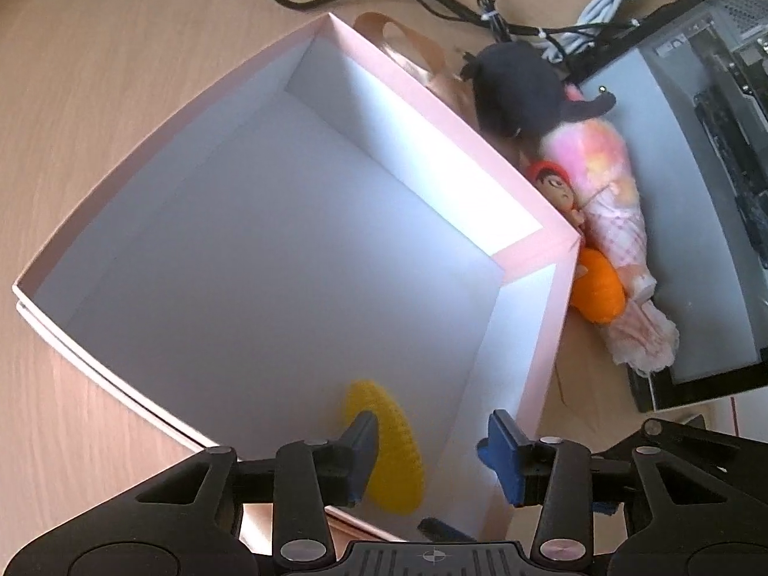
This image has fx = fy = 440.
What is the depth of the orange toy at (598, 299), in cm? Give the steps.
True size ≈ 4.9 cm
Opposite edges: (594, 323), (606, 257)
Size in pixels = √((606 − 594)² + (323 − 257)²) = 67 px
Distance from the camera = focal length × true size / size in pixels = 440 × 4.9 / 67 = 32.2 cm
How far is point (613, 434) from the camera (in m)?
0.323
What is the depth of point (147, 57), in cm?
18.4
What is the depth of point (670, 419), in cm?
38.2
